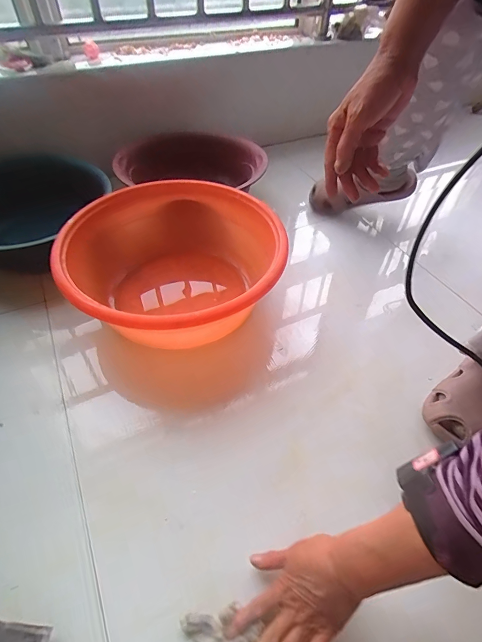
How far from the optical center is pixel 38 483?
1.755 feet

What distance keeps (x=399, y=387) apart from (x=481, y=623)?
1.007 feet

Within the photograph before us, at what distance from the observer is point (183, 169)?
3.293 ft

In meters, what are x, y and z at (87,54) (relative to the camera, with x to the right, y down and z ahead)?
(-0.380, -0.659, 0.860)

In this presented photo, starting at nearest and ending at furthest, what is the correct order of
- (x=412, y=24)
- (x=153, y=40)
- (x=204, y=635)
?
(x=412, y=24) < (x=204, y=635) < (x=153, y=40)

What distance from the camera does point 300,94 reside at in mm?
1162

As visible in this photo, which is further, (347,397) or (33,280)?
(33,280)

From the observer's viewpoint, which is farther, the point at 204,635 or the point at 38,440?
the point at 38,440

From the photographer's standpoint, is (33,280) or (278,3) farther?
(278,3)

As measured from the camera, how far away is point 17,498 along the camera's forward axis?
0.514 meters

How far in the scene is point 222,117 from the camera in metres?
1.069

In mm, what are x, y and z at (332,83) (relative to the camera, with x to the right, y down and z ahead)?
(318, -830, 1216)

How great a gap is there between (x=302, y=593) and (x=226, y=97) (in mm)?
1196

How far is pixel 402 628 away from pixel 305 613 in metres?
0.136

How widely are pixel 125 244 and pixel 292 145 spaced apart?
2.744ft

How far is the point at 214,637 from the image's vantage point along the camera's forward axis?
38.4 centimetres

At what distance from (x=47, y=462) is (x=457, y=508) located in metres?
0.557

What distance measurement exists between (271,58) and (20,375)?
43.46 inches

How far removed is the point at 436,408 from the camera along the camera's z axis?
21.01 inches

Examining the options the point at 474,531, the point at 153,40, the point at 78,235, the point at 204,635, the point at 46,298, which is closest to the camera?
the point at 474,531

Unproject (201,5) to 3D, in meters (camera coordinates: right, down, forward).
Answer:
(-0.102, -0.808, 0.891)

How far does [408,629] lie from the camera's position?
16.08 inches

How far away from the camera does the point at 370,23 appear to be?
105.1cm
